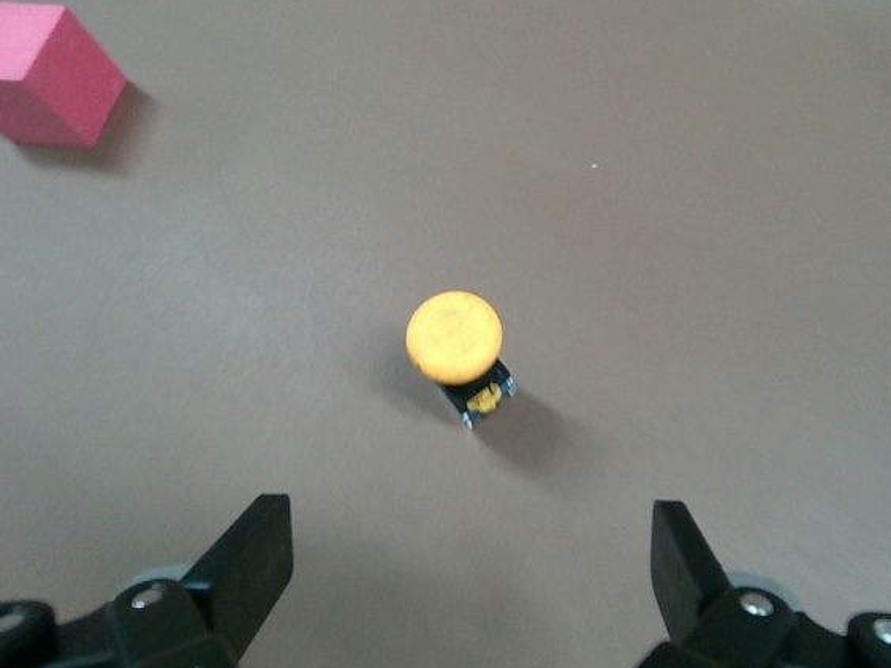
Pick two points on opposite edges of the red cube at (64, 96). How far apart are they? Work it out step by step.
True size ≈ 8.1 cm
Endpoints: (64, 7), (64, 146)
Apparent size = 146 − 7 = 139 px
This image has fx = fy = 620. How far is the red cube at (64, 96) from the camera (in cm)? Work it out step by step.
Distance from the camera = focal length × true size / apparent size = 620 × 8.1 / 139 = 36.1 cm
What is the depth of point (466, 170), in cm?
36.1
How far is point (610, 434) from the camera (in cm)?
29.1
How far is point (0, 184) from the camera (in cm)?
37.7
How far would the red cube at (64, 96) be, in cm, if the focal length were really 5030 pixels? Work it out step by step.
Distance from the camera = focal length × true size / apparent size = 5030 × 8.1 / 139 = 293.1 cm
